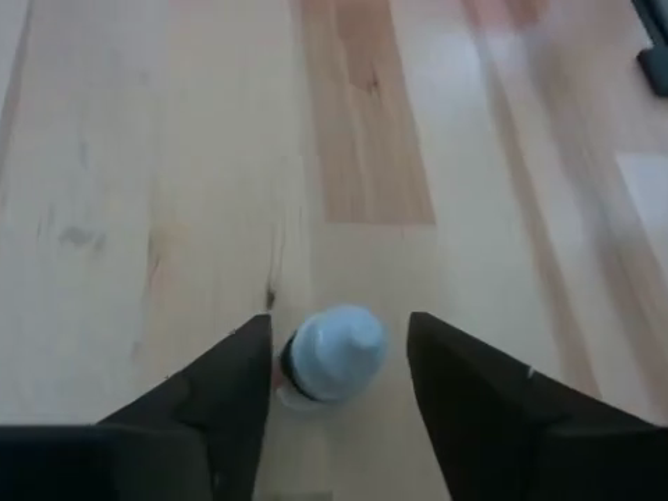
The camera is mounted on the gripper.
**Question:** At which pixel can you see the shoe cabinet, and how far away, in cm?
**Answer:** no shoe cabinet in this image

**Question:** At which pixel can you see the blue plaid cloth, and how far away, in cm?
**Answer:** not in the image

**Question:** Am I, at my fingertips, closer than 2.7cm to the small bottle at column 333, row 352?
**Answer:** yes

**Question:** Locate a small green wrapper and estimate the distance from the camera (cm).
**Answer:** no small green wrapper in this image

